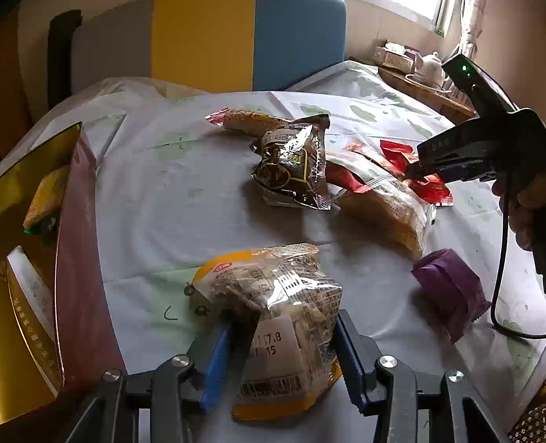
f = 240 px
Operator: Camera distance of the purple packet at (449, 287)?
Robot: 12 centimeters.
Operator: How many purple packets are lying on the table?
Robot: One
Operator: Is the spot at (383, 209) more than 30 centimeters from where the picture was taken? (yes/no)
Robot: No.
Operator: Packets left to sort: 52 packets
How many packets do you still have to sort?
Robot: 52 packets
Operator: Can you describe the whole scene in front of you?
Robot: I see a table covered with a pale, leaf-patterned cloth, with several shiny wrapped packets scattered across it. An open box with a yellowish inside stands on the left with packets in it, and a hand holds a black device on the right. My dark gripper fingers are at the bottom, around a packet with clear and orange wrapping.
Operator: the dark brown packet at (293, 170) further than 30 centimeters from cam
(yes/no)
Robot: No.
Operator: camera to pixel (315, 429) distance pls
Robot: 8 centimeters.
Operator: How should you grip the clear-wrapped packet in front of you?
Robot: Gently, without crushing or tearing it
